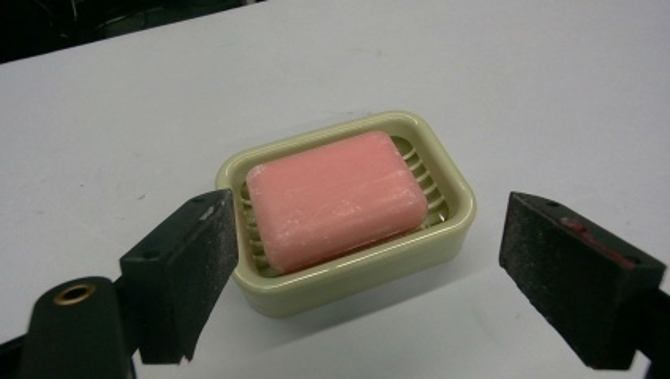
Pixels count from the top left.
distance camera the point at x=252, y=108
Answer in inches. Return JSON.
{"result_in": 10.0}
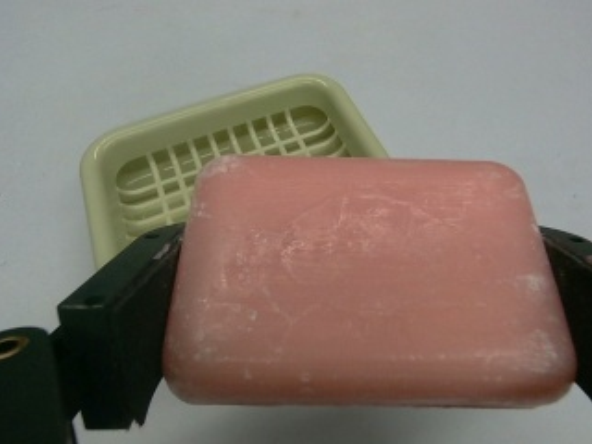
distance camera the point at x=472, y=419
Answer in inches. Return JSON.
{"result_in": 5.7}
